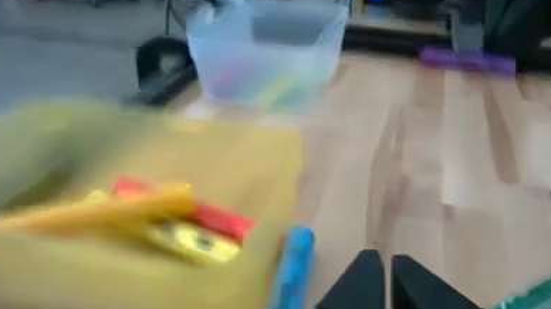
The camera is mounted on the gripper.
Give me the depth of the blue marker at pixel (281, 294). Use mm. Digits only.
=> 237
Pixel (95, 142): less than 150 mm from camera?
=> Nope.
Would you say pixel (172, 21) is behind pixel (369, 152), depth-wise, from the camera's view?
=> Yep.
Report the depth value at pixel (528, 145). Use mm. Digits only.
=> 395
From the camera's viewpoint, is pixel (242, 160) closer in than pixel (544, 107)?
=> Yep.
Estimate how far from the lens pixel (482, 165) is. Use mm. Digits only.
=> 369
